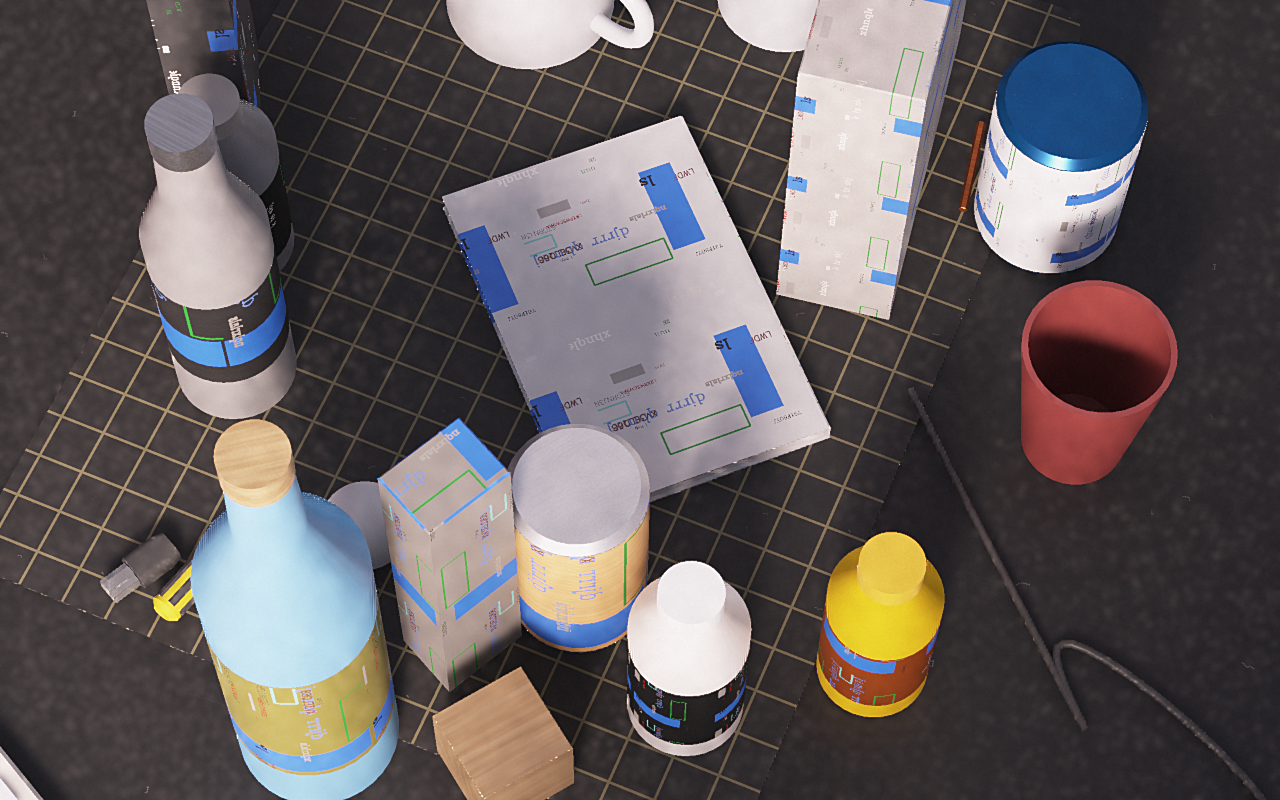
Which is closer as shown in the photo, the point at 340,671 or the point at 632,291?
the point at 340,671

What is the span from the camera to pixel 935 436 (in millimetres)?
1529

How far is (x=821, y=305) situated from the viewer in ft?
5.139

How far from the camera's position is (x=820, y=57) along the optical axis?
1.387m

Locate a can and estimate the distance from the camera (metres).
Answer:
[579, 535], 1.375 metres

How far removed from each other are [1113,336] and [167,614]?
475 mm

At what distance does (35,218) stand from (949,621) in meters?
0.512

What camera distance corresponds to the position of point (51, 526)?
1.508 m

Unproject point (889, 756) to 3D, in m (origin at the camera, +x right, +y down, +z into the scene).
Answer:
(0.118, 0.169, 1.460)

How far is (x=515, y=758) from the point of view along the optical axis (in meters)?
1.406

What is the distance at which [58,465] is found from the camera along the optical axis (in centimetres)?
152.3

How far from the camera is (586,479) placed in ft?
4.550

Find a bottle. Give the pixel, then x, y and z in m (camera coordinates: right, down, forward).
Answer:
(879, 626), at (0.107, 0.102, 1.384)

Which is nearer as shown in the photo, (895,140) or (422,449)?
(422,449)

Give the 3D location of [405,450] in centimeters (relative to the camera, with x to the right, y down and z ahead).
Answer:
(-11.6, 2.5, 152.8)

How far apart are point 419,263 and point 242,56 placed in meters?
0.143

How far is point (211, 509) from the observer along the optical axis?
151.3cm

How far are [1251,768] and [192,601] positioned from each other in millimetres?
510

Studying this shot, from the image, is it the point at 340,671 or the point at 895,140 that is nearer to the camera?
the point at 340,671
